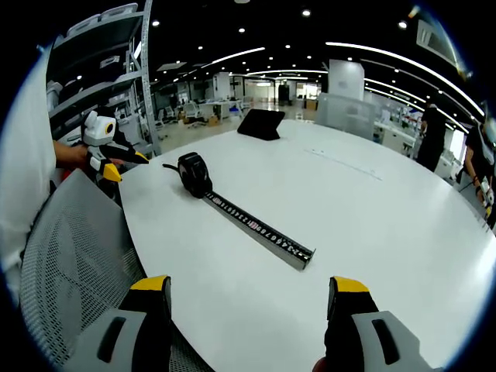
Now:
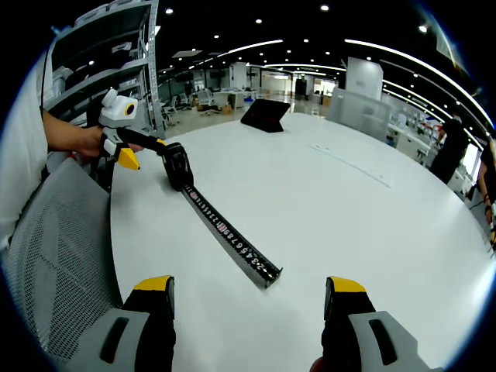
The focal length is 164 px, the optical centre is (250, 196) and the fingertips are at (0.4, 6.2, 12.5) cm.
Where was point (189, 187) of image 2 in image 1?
[210, 193]
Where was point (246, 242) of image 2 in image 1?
[279, 234]
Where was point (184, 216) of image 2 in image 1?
[209, 220]
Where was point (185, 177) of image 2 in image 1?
[205, 185]
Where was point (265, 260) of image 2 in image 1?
[299, 245]
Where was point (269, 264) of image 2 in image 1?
[303, 249]
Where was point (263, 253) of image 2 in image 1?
[295, 241]
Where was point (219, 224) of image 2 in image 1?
[250, 222]
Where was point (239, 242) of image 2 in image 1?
[273, 235]
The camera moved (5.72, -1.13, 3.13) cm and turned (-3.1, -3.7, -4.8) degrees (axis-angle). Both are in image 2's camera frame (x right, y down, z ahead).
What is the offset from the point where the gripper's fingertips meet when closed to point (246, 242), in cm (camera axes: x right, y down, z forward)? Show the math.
In image 1: (279, 234)
Lens distortion: small
With the camera's turn undone = (279, 234) rotated by (3.1, 3.7, 4.8) degrees = (287, 228)
Shift in x = 287 − 246 = 41 px
Pixels from centre = 287 − 250 = 37 px
Depth = (focal length × move right − pixels from centre × move ahead) ÷ shift = (164 × 5.72 − 37 × 3.13) ÷ 41 = (938.08 − 115.81) ÷ 41 = 822.27 ÷ 41 = 20.1 cm
Right of the camera = (x − centre x) × depth ÷ focal length = (246 − 250) × 20.1 ÷ 164 = -0.5 cm
Down from the camera = (y − centre y) × depth ÷ focal length = (242 − 196) × 20.1 ÷ 164 = 5.6 cm
Offset = (right, down, depth) − fingertips = (-0.5, 5.6, 20.1) − (0.4, 6.2, 12.5) = (-0.9, -0.6, 7.6) cm
Between the fingers? no
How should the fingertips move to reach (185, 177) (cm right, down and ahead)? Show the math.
In image 1: (205, 185)
Lens distortion: too large to triangulate
Estimated depth ≈ 29.8 cm
Right of the camera ≈ -12.5 cm
Down from the camera ≈ -3.6 cm
Offset = (right, down, depth) − fingertips = (-12.5, -3.6, 29.8) − (0.4, 6.2, 12.5) = (-12.9, -9.8, 17.3) cm
Between the fingers? no
